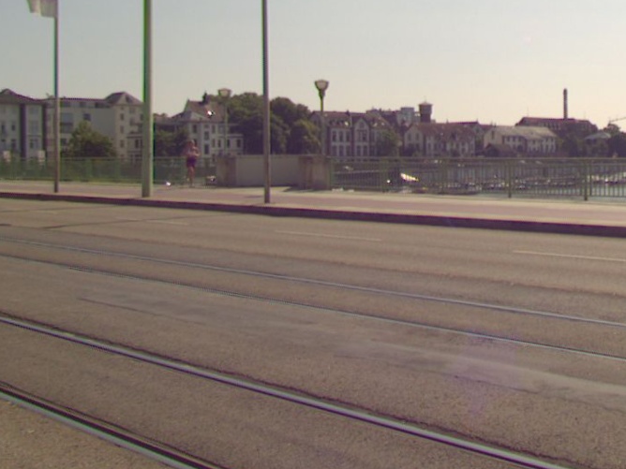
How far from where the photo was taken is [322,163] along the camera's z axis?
30076mm

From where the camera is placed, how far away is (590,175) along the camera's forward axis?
2236cm

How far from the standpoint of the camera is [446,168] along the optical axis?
85.7 ft

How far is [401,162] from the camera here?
90.2ft

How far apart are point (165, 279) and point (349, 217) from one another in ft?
35.5

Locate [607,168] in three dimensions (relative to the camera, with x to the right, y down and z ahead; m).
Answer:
(7.13, -1.49, 21.93)

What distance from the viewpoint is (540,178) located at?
23.4 metres

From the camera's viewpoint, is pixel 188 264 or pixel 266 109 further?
pixel 266 109

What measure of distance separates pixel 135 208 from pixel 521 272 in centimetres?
1927

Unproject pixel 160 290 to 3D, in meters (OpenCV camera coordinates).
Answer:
(-1.49, 0.53, 9.99)

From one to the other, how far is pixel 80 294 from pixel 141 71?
66.2ft

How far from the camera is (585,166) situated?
22440 mm

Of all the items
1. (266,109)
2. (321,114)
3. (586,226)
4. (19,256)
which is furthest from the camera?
(321,114)

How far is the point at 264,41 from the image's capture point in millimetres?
24539

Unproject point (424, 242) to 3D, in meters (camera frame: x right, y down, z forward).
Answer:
(1.88, 0.15, 15.72)

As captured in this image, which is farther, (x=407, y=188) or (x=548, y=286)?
(x=407, y=188)

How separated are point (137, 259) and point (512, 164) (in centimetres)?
1353

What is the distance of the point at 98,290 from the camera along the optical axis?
32.4 feet

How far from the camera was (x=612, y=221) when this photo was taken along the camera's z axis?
17.2 meters

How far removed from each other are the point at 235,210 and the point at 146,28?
7.52 meters

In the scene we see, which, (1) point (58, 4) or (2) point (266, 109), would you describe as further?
(1) point (58, 4)

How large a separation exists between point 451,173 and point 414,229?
7.39 meters

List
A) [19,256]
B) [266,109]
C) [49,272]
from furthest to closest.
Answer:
[266,109] → [19,256] → [49,272]
